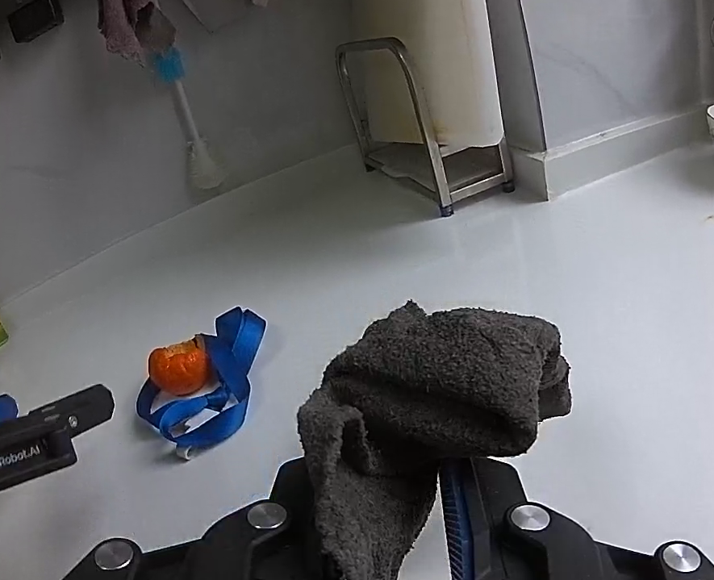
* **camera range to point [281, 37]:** 20.9 in
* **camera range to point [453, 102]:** 14.3 in
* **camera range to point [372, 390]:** 3.9 in
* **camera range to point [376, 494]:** 3.7 in
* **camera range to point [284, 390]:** 12.0 in
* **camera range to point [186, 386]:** 12.4 in
